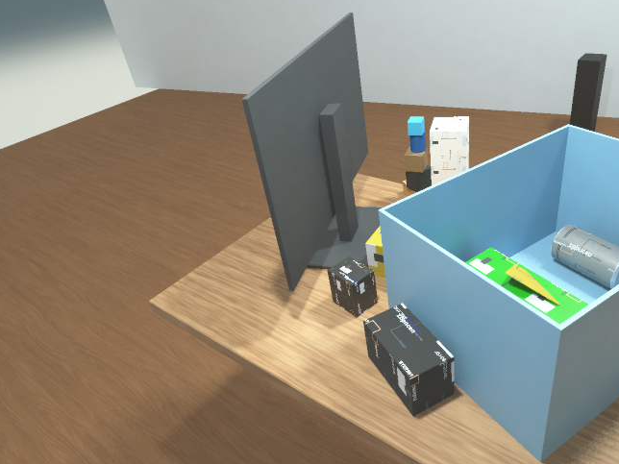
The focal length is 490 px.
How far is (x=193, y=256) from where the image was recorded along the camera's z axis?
245.7cm

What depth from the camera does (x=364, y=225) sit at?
104.1 cm

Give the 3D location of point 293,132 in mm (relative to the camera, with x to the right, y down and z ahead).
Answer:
(-23, -155, 767)

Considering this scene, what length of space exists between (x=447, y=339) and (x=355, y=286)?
0.190m

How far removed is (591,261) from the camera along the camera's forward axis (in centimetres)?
76.4

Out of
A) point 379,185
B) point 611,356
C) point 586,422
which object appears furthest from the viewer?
point 379,185

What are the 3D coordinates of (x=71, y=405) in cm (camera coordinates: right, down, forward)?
(-82.0, 60.3, 179.2)

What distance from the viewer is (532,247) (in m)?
0.894

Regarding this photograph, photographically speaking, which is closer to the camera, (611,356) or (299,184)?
(611,356)

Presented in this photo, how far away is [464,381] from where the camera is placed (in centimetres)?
65.5

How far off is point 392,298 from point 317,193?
23.9cm

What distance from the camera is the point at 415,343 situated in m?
0.656

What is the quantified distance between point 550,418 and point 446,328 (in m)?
0.164

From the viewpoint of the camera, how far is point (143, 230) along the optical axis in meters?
2.756

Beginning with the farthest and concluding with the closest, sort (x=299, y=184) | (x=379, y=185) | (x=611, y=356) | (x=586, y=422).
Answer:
(x=379, y=185) → (x=299, y=184) → (x=586, y=422) → (x=611, y=356)

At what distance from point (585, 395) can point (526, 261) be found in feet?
1.142

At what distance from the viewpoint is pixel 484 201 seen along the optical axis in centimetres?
77.9

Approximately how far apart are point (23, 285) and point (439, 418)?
7.887 feet

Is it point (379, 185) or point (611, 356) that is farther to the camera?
point (379, 185)

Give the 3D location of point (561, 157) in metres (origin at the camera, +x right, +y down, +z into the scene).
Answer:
(0.442, -0.132, 0.831)

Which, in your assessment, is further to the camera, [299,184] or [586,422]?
[299,184]

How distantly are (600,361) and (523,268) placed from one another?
23.0cm

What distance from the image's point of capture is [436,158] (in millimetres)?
962
